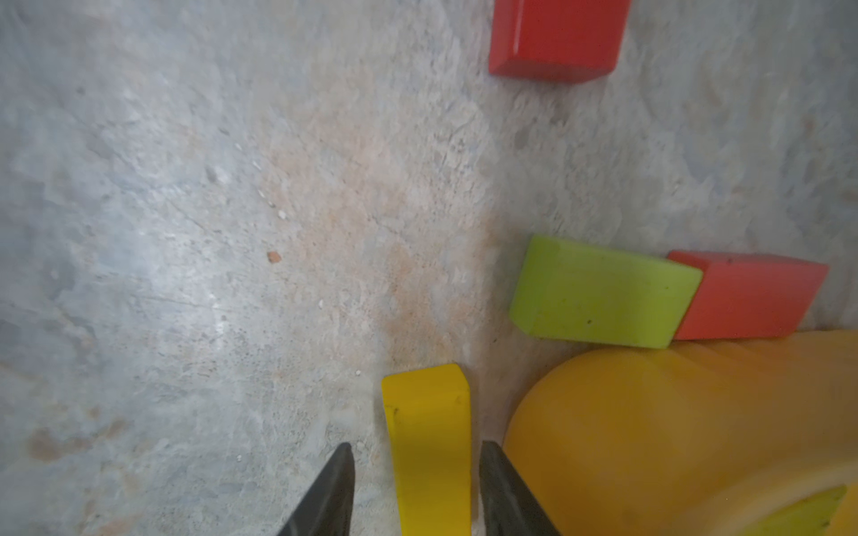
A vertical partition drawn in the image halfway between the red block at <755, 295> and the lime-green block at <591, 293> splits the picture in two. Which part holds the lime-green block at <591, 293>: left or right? left
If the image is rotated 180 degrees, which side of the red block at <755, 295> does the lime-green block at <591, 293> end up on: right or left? right
